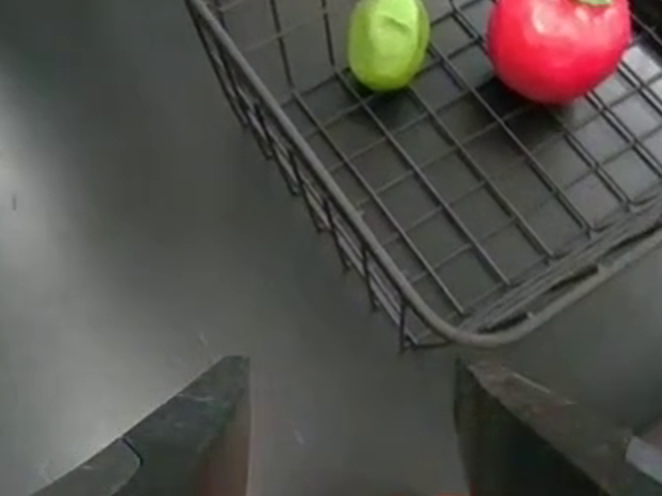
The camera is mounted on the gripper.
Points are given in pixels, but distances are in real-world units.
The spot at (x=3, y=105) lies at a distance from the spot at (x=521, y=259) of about 30 cm.
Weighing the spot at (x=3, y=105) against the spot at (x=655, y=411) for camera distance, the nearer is the spot at (x=655, y=411).
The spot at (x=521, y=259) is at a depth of 34 cm.
